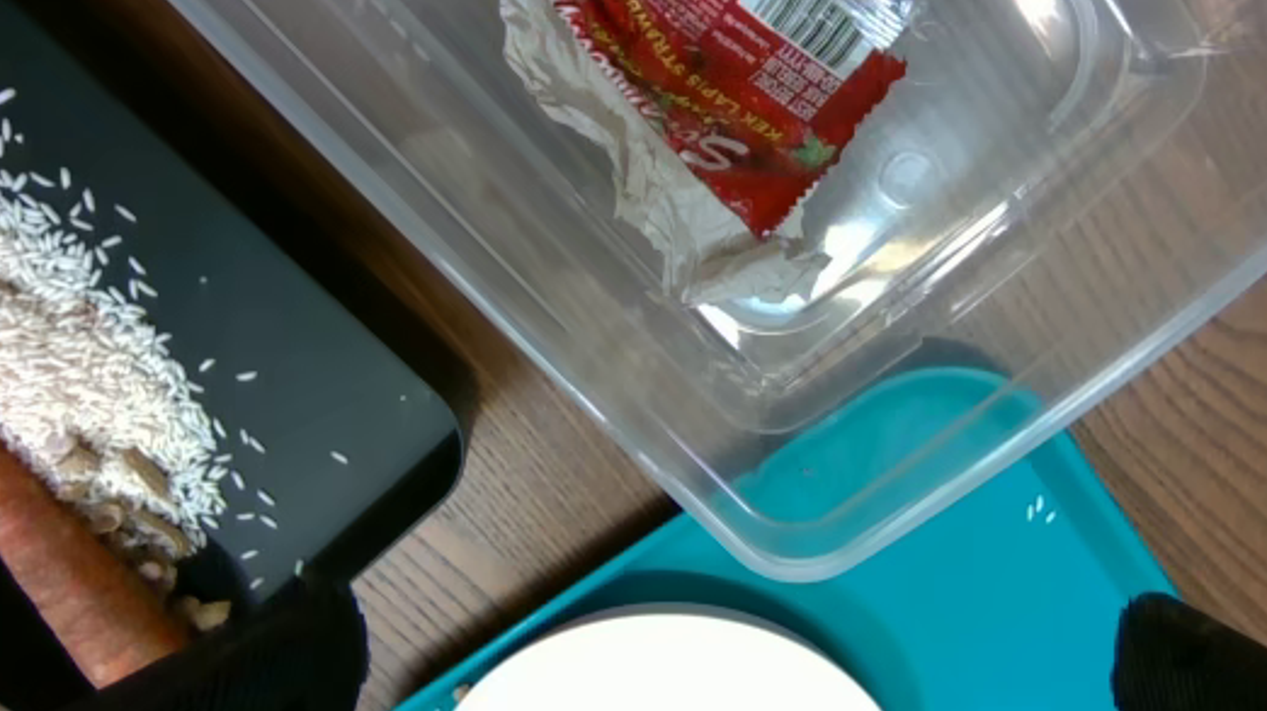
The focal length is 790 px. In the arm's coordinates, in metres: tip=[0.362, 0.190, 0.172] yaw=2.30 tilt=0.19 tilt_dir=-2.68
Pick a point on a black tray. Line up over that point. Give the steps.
Black tray: pixel (331, 425)
Where the gripper would land: (716, 303)
Gap right in the picture ≈ -0.133 m
Gap up in the picture ≈ -0.044 m
Picture right, in the arm's axes = (cos(yaw), sin(yaw)) = (cos(2.30), sin(2.30)) = (-0.666, 0.746)
Picture up, in the arm's axes = (-sin(yaw), cos(yaw)) = (-0.746, -0.666)
Move = gap right × picture right + gap up × picture up = -0.133 × (-0.666, 0.746) + (-0.044) × (-0.746, -0.666) = (0.121, -0.070) m
Goal = tip + move = (0.362, 0.190) + (0.121, -0.070) = (0.483, 0.120) m
Length of the move = √(0.121² + (-0.070)²) = 0.140 m
Lined up already (within 0.02 m)? 0.140 ≥ 0.02, so no
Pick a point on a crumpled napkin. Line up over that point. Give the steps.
Crumpled napkin: pixel (600, 137)
Where the gripper would land: (716, 303)
Gap right in the picture ≈ -0.032 m
Gap up in the picture ≈ 0.054 m
Picture right, in the arm's axes = (cos(yaw), sin(yaw)) = (cos(2.30), sin(2.30)) = (-0.666, 0.746)
Picture up, in the arm's axes = (-sin(yaw), cos(yaw)) = (-0.746, -0.666)
Move = gap right × picture right + gap up × picture up = -0.032 × (-0.666, 0.746) + 0.054 × (-0.746, -0.666) = (-0.019, -0.060) m
Goal = tip + move = (0.362, 0.190) + (-0.019, -0.060) = (0.343, 0.130) m
Length of the move = √((-0.019)² + (-0.060)²) = 0.063 m
Lined up already (within 0.02 m)? 0.063 ≥ 0.02, so no
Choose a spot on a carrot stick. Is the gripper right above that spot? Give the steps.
Carrot stick: pixel (61, 598)
Where the gripper would land: (716, 303)
Gap right in the picture ≈ -0.216 m
Gap up in the picture ≈ -0.094 m
Picture right, in the arm's axes = (cos(yaw), sin(yaw)) = (cos(2.30), sin(2.30)) = (-0.666, 0.746)
Picture up, in the arm's axes = (-sin(yaw), cos(yaw)) = (-0.746, -0.666)
Move = gap right × picture right + gap up × picture up = -0.216 × (-0.666, 0.746) + (-0.094) × (-0.746, -0.666) = (0.214, -0.099) m
Goal = tip + move = (0.362, 0.190) + (0.214, -0.099) = (0.576, 0.091) m
Length of the move = √(0.214² + (-0.099)²) = 0.236 m
Lined up (within 0.02 m)? 0.236 ≥ 0.02, so no
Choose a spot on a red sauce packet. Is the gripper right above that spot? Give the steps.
Red sauce packet: pixel (719, 52)
Where the gripper would land: (716, 303)
Gap right in the picture ≈ 0.000 m
Gap up in the picture ≈ 0.074 m
Picture right, in the arm's axes = (cos(yaw), sin(yaw)) = (cos(2.30), sin(2.30)) = (-0.666, 0.746)
Picture up, in the arm's axes = (-sin(yaw), cos(yaw)) = (-0.746, -0.666)
Move = gap right × picture right + gap up × picture up = 0.000 × (-0.666, 0.746) + 0.074 × (-0.746, -0.666) = (-0.055, -0.049) m
Goal = tip + move = (0.362, 0.190) + (-0.055, -0.049) = (0.307, 0.141) m
Length of the move = √((-0.055)² + (-0.049)²) = 0.074 m
Lined up (within 0.02 m)? 0.074 ≥ 0.02, so no
